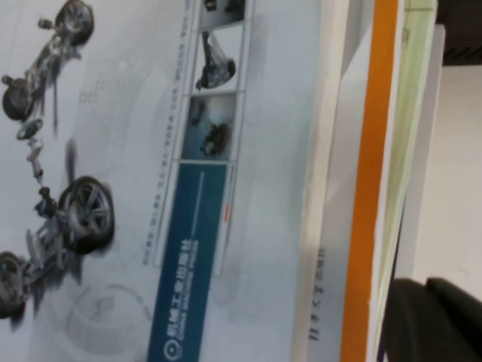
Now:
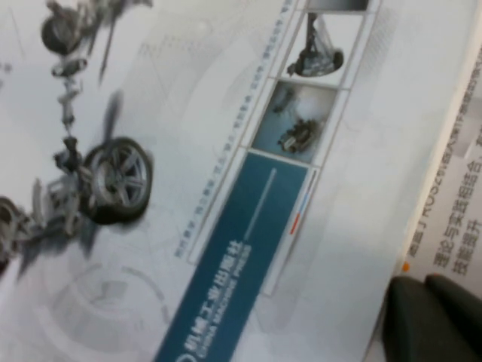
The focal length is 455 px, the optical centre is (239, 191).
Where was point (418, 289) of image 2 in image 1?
on the gripper
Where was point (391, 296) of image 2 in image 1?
on the gripper
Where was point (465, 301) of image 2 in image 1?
on the gripper
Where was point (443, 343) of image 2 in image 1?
on the gripper
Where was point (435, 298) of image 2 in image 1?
on the gripper
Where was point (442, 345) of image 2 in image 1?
on the gripper
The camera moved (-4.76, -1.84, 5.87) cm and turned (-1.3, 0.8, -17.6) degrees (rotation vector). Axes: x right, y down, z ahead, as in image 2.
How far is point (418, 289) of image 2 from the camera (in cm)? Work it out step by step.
Match in image 1: it moves with the camera, so can't triangulate
Estimated depth ≈ 10.7 cm
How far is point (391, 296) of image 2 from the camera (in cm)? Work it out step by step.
Match in image 1: it moves with the camera, so can't triangulate
Estimated depth ≈ 11.1 cm
